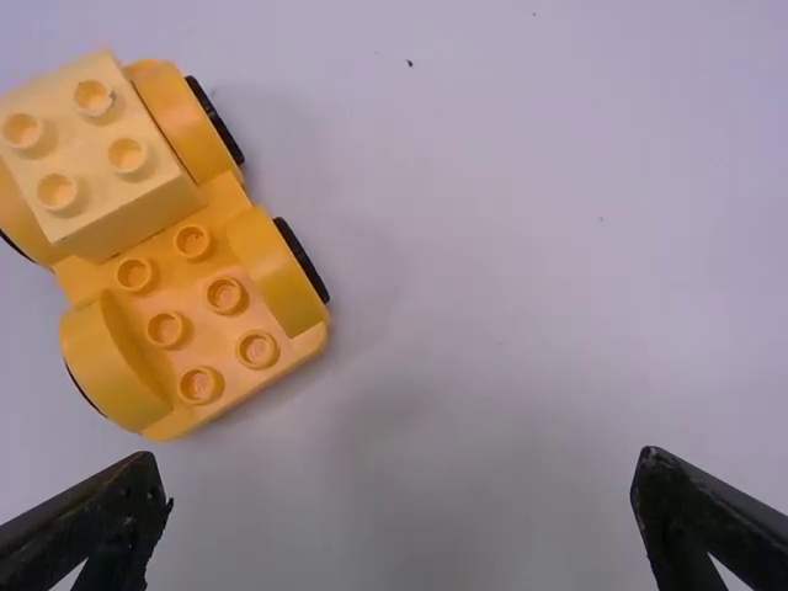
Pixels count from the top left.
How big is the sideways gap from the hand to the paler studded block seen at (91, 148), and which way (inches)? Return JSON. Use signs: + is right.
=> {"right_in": -2.7}
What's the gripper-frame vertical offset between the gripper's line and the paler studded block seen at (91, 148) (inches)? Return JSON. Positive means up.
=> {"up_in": 2.2}
